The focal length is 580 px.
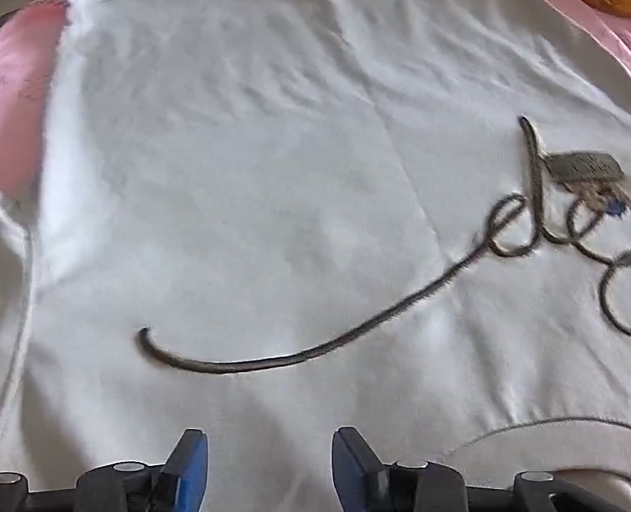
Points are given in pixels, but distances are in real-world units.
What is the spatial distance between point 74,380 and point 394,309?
0.118 m

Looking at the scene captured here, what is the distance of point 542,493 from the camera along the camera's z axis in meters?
0.085

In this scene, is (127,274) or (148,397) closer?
(148,397)

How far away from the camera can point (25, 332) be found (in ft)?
0.639

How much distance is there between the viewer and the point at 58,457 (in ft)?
0.546

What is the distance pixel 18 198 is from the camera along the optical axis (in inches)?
10.18

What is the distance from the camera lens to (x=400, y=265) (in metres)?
0.225

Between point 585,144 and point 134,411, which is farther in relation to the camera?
point 585,144

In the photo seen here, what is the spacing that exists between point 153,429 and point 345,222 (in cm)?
11.7

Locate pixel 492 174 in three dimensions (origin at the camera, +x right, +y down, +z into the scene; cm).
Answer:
(8.6, -4.0, 26.9)

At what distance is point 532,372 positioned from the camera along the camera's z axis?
0.191 m

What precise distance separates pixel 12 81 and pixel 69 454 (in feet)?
1.022

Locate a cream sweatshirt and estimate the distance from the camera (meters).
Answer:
(286, 195), 0.255 meters

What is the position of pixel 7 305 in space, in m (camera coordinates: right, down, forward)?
(-0.122, 0.018, 0.205)

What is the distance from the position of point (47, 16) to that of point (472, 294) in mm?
443

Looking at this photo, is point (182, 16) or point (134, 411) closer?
point (134, 411)

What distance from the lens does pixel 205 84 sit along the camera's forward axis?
334 mm

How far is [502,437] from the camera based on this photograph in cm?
17.4
